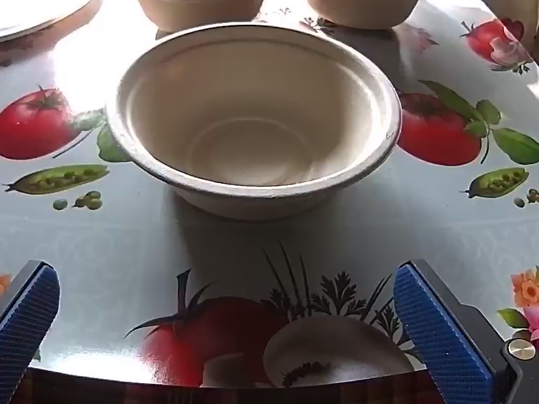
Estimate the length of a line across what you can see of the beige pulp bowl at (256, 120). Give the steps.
Physical size ≈ 12.1 cm
Edge pixels: (108, 121), (399, 121)
Size in pixels = 399 − 108 = 291 px
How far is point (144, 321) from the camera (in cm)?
14.5
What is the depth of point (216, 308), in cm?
14.9
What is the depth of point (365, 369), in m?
0.125
